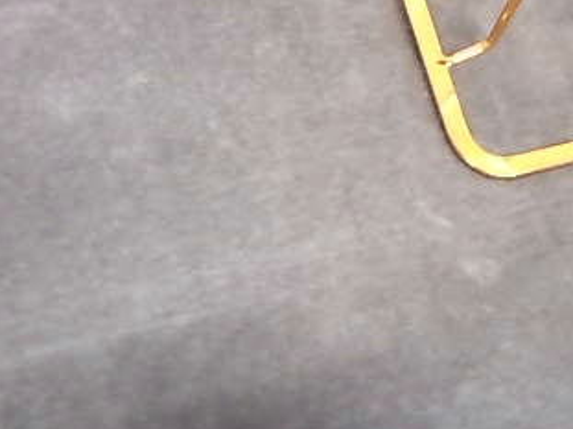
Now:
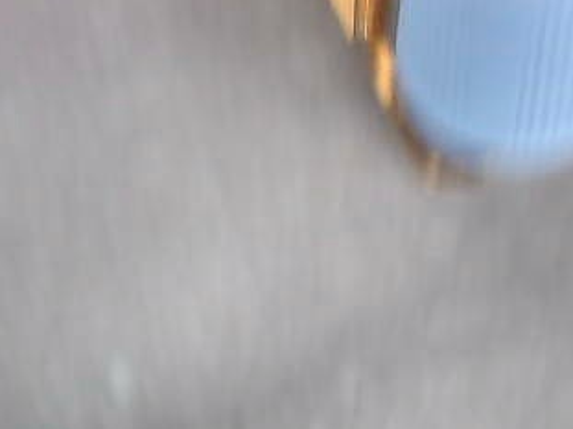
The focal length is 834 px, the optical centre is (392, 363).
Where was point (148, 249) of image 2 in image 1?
[35, 263]
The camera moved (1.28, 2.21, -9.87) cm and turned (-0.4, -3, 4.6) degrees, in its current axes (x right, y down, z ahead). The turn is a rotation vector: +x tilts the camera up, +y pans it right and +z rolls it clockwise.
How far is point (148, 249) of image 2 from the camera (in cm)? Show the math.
Same point in image 1: (35, 263)
Lens distortion: small
Without the rotation = (35, 263) rotated by (0.4, 3, -4.6) degrees = (78, 286)
Parallax in x = 78 - 148 = -70 px
Pixels from centre = 78 - 392 = -314 px
Depth = (focal length * move right - pixels from centre * move ahead) / parallax = (834 * 1.28 - (-314) * (-9.87)) / (-70) = (1067.52 - 3099.18) / (-70) = -2031.66 / (-70) = 29.0 cm
